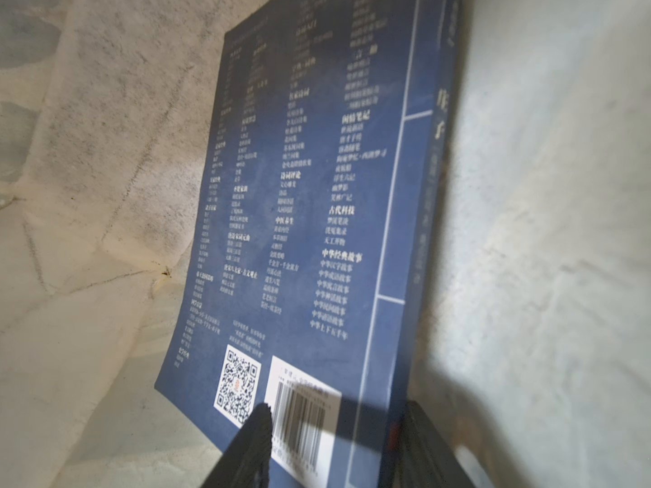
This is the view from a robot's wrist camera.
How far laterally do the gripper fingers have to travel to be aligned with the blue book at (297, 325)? That's 1.5 centimetres to the left.
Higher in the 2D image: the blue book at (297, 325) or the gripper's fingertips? In the 2D image, the blue book at (297, 325) appears higher than the gripper's fingertips.
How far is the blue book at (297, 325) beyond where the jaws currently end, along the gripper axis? 2.6 centimetres along the approach axis.
